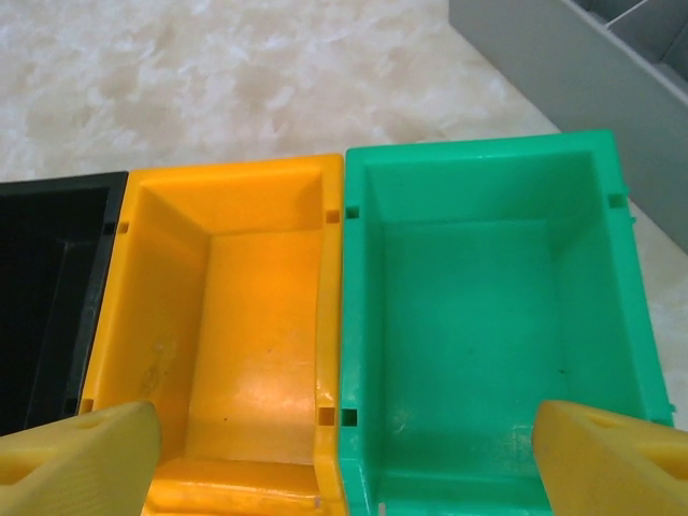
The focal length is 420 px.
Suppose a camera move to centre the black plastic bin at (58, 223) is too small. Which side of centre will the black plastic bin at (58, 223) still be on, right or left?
left
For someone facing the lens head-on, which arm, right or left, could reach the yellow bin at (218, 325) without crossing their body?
right
